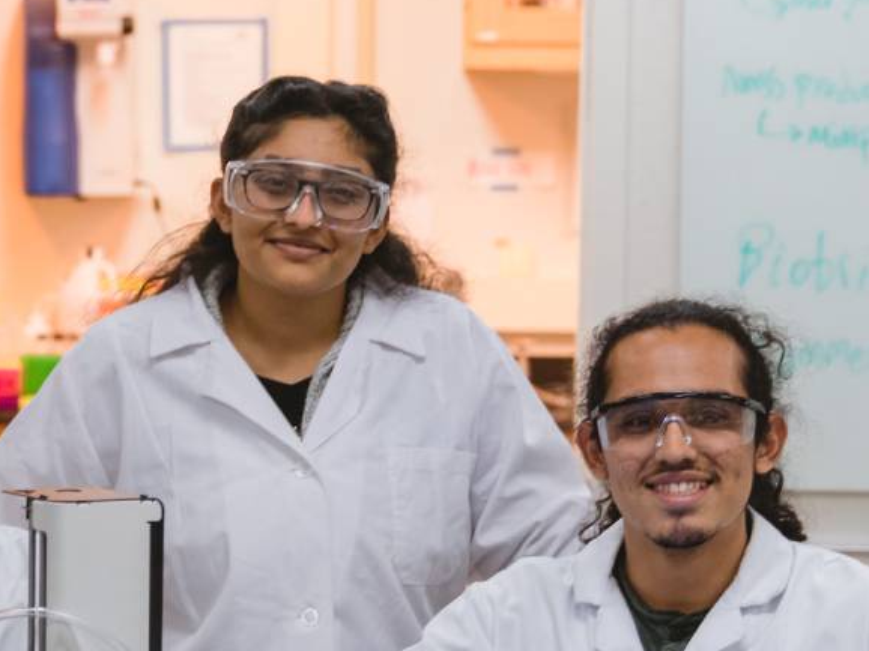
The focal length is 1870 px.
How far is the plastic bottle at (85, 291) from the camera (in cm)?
479.3
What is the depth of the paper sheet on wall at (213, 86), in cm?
498.0
